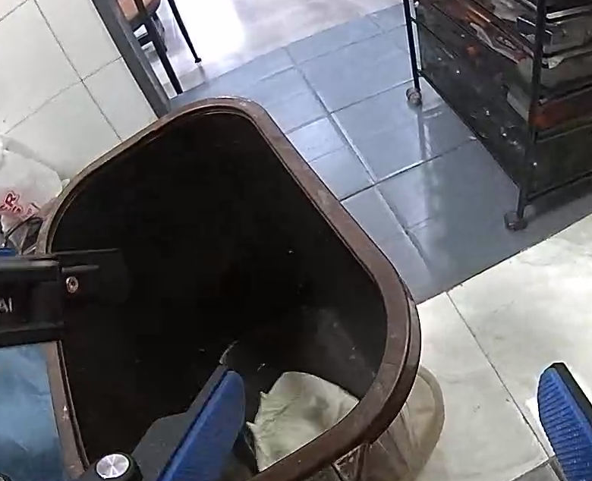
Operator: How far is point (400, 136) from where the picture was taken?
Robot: 104.0 cm
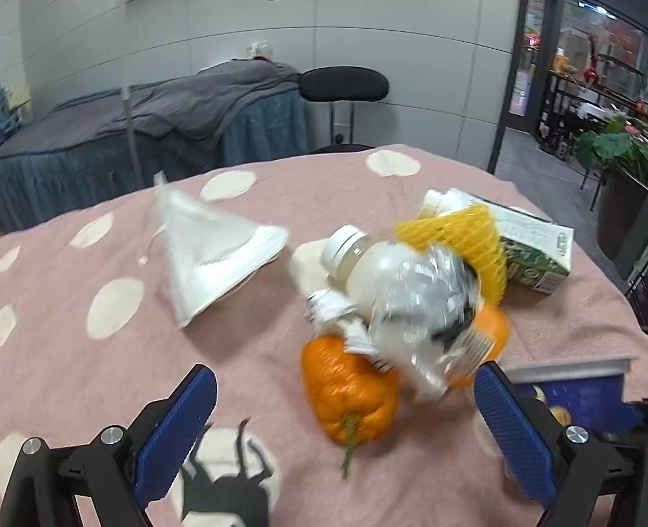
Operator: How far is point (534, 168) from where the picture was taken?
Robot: 264.7 cm
